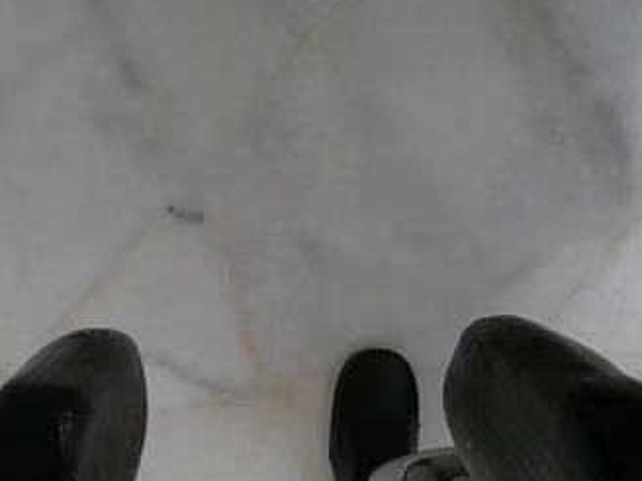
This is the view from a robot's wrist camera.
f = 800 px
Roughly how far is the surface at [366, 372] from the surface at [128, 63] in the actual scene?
0.33 m.
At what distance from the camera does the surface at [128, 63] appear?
0.68 m.
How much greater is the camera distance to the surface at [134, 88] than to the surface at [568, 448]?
0.61 m.
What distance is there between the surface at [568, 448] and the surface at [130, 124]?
0.64 m.
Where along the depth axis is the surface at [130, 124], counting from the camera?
0.68 m.
